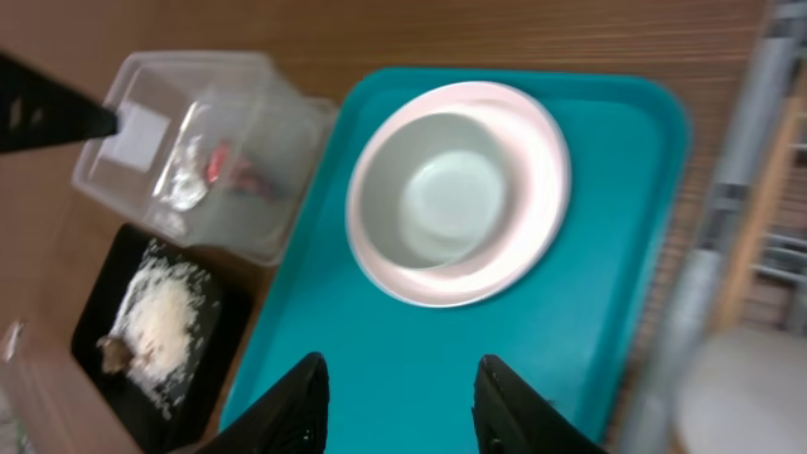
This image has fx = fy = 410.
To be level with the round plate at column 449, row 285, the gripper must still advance 19.7 centimetres.
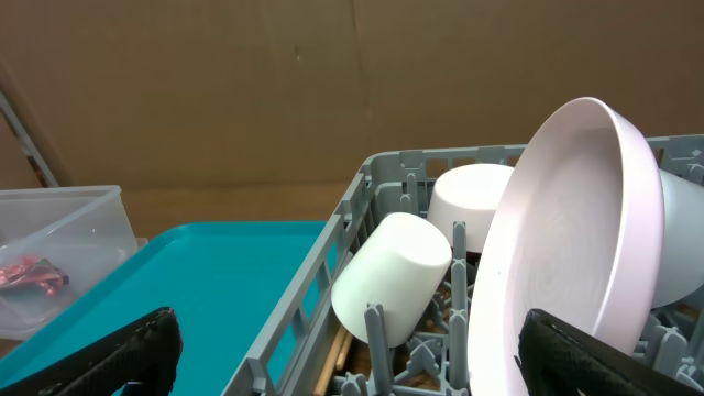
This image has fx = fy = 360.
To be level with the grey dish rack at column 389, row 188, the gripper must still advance 36.3 centimetres.
